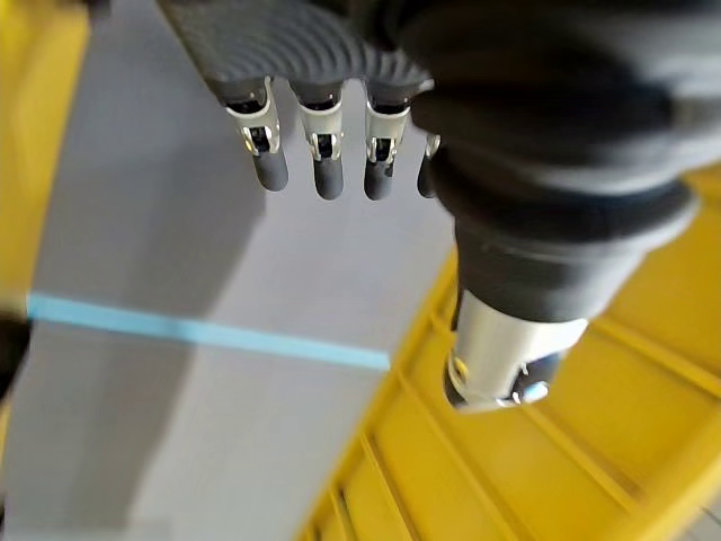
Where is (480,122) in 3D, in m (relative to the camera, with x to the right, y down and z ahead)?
(0.018, -0.026, 0.056)

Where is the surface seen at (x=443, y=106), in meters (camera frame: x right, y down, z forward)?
(0.013, -0.031, 0.061)

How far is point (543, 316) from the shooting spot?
0.08 metres

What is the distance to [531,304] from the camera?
3.01 inches

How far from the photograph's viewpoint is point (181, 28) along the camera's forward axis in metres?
0.15

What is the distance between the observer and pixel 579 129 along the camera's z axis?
4.8 centimetres

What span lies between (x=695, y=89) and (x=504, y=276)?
0.04 meters

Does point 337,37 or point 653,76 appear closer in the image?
point 653,76

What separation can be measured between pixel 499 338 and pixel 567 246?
0.04 m

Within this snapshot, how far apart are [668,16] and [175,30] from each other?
0.597ft

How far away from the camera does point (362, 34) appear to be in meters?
0.10

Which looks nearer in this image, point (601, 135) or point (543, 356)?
point (601, 135)

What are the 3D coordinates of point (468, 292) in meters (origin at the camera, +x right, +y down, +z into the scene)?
(0.025, 0.003, 0.087)

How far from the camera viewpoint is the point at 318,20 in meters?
0.10

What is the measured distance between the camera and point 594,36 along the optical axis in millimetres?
43

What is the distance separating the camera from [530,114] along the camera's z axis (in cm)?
5.1

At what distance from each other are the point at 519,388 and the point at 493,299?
37 mm

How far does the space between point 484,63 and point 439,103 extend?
0.033 feet

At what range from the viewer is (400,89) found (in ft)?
0.54

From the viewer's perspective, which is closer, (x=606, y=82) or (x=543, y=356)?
(x=606, y=82)

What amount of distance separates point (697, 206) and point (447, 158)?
8.19 inches
